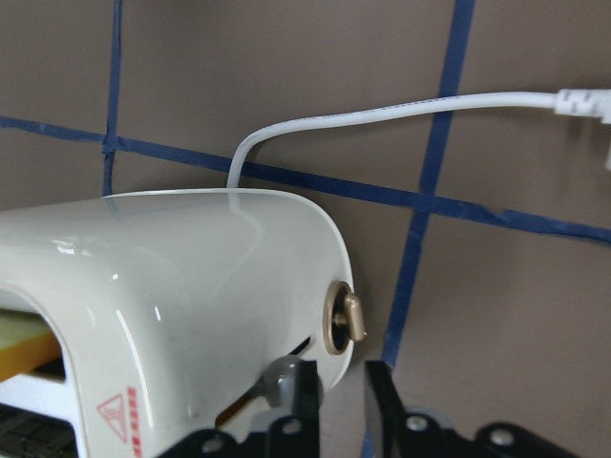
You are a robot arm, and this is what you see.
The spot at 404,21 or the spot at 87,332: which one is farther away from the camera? spot at 404,21
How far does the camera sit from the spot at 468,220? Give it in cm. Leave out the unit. 24.5
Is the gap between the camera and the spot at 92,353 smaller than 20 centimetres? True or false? true
